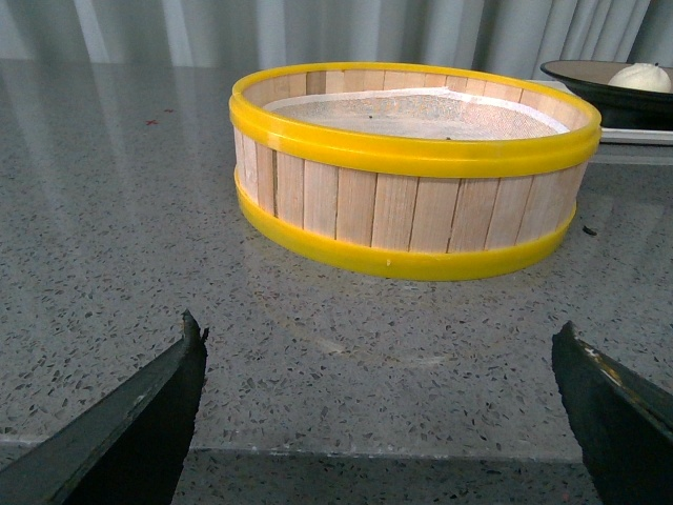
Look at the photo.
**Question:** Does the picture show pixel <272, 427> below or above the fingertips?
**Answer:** below

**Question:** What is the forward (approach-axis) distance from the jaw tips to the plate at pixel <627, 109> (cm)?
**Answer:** 32.1 centimeters

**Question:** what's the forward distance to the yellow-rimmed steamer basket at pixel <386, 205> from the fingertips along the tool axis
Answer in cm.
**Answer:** 9.3 centimeters

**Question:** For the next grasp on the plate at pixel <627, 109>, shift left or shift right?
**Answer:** right

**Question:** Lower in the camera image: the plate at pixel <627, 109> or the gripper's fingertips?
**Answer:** the gripper's fingertips

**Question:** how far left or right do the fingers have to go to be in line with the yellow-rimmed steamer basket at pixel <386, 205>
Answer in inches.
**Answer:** right 0.5 inches

